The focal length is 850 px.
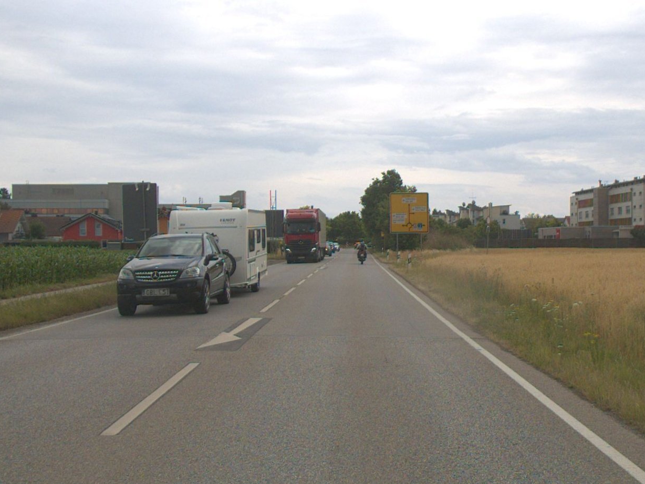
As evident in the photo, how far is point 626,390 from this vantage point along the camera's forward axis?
806 cm

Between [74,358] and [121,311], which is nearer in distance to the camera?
[74,358]

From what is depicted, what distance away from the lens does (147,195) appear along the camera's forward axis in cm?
3070

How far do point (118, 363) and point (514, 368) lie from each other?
193 inches

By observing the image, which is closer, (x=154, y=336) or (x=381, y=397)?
(x=381, y=397)

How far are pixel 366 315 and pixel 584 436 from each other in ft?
36.7

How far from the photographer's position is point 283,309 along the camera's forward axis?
19100 mm

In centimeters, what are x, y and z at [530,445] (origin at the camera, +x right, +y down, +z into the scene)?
(158, 148, 641)

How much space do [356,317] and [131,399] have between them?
9.15 meters

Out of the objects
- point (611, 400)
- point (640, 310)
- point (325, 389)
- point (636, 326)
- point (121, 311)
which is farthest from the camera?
point (121, 311)

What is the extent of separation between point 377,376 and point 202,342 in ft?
13.3

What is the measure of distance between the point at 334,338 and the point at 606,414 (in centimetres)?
624

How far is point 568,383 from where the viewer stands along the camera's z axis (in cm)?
917

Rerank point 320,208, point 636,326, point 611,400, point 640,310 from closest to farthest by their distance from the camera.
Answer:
point 611,400 < point 636,326 < point 640,310 < point 320,208

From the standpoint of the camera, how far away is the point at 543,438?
21.8 ft

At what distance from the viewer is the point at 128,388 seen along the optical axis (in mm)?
8990

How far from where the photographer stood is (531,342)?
12.1 meters

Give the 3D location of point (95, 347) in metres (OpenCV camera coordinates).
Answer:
(-3.30, 1.47, 12.60)

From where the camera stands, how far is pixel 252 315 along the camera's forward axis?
17595 mm

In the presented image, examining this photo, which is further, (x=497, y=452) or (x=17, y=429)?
(x=17, y=429)

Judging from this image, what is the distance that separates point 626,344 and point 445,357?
234cm

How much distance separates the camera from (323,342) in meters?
12.9

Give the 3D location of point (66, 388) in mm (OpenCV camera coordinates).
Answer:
(-2668, 1456, 9047)
